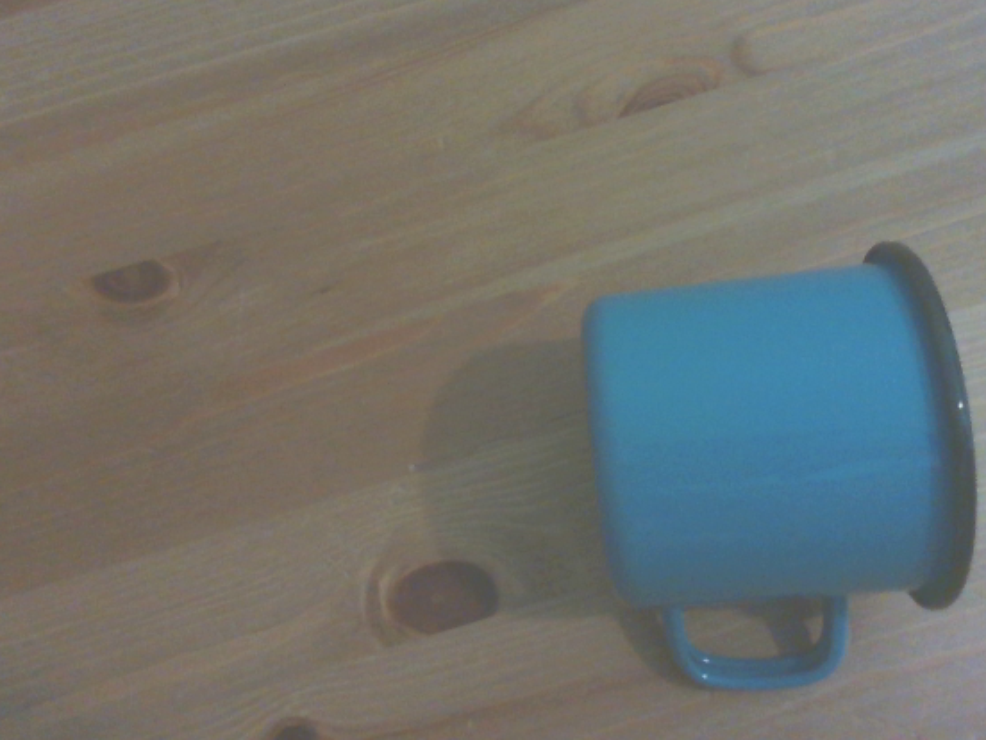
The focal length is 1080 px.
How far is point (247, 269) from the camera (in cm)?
35.2
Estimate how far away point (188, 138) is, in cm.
36.8
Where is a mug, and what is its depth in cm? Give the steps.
Location: (779, 419)
Endpoints: (601, 510), (971, 439)
Span in pixels = sqrt((971 - 601)^2 + (510 - 439)^2) = 377 px
True span ≈ 8.1 cm
Distance from the camera = focal length * true span / span in pixels = 1080 * 8.1 / 377 = 23.2 cm
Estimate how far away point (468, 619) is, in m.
0.314
